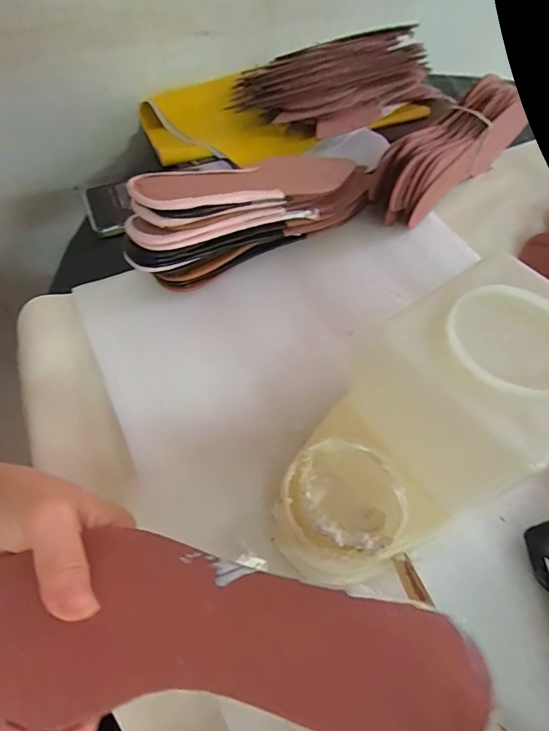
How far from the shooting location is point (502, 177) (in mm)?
498

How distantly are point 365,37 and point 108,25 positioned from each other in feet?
0.983

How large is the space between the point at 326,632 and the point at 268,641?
0.084 ft

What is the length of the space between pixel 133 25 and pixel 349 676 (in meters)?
0.605

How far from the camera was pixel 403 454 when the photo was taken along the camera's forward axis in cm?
22.9

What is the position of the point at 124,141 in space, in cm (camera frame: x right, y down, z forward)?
(-19.6, -29.4, 52.8)

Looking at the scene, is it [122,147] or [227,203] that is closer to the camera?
[227,203]

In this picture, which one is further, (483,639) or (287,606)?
(483,639)

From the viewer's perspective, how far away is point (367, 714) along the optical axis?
0.157m

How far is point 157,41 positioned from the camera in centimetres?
47.1

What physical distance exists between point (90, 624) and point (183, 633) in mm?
43

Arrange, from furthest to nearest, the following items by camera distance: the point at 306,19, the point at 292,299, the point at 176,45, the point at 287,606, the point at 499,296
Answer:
the point at 306,19, the point at 176,45, the point at 292,299, the point at 499,296, the point at 287,606

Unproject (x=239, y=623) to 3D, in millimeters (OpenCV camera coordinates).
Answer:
(-15, 114, 178)

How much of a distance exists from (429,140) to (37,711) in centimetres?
49.0

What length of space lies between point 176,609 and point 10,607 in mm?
78

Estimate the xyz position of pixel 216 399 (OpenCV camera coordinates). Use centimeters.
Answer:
(-4.5, 2.6, 30.9)

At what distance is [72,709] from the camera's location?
16.2cm

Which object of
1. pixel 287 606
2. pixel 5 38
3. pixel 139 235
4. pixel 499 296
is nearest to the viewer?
pixel 287 606

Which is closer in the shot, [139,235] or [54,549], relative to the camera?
[54,549]

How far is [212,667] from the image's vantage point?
0.557ft

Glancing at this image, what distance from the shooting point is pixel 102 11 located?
0.416 m

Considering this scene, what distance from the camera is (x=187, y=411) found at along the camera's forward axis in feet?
1.001

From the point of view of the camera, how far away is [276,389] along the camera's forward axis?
0.310 metres
